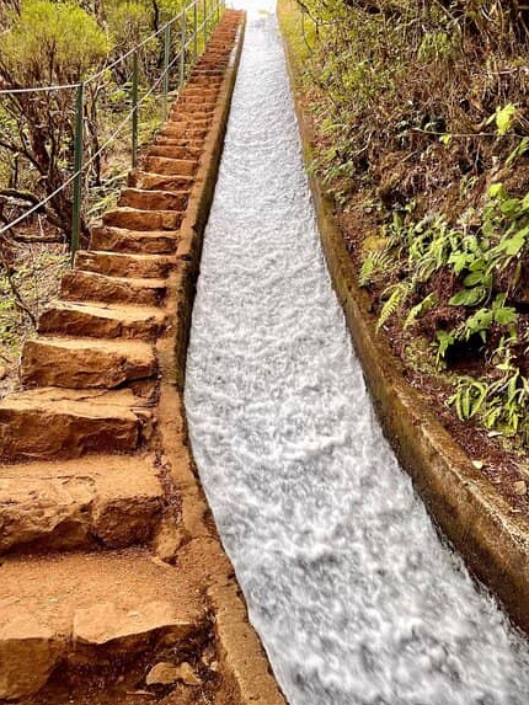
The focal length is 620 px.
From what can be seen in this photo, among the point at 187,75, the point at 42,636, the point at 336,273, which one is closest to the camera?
the point at 42,636

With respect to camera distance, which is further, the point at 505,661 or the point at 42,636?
the point at 505,661

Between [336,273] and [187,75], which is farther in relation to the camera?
[187,75]

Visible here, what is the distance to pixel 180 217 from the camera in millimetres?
5732

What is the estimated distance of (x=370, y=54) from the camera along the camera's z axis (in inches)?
255

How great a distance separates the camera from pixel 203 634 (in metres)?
2.22

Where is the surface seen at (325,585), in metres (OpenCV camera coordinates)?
(0.30, 1.13, 3.04)

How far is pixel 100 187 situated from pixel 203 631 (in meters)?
6.06

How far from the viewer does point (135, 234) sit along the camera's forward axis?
5.19m

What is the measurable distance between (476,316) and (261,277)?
95.2 inches

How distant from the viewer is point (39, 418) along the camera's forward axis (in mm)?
3059

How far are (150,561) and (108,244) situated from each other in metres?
3.18

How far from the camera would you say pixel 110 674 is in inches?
83.9

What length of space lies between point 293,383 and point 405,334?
89 centimetres

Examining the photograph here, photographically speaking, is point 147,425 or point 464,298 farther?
point 464,298

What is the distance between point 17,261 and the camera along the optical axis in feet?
23.8

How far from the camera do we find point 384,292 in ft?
15.9

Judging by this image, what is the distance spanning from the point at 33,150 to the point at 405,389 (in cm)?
474

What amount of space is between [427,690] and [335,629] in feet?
1.48

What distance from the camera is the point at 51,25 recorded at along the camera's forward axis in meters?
6.31

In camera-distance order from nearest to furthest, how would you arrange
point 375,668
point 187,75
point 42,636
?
1. point 42,636
2. point 375,668
3. point 187,75

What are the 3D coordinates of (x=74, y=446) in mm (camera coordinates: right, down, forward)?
(-927, 455, 3077)

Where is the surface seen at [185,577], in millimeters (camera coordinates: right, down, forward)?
(-307, 873, 2446)
